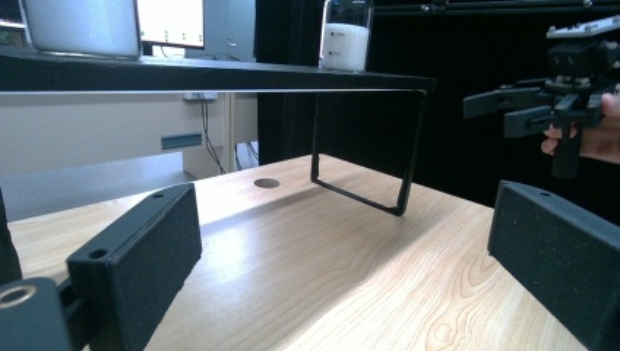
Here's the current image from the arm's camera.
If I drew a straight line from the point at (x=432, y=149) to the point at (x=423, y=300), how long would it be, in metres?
1.09 m
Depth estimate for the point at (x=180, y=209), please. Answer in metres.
0.08 m
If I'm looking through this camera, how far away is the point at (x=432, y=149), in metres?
1.40 m
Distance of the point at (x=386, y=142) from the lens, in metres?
1.55 m
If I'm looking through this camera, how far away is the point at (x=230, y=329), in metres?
0.35 m
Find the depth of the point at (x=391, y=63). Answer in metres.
1.48 m
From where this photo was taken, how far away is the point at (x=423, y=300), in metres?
0.42 m
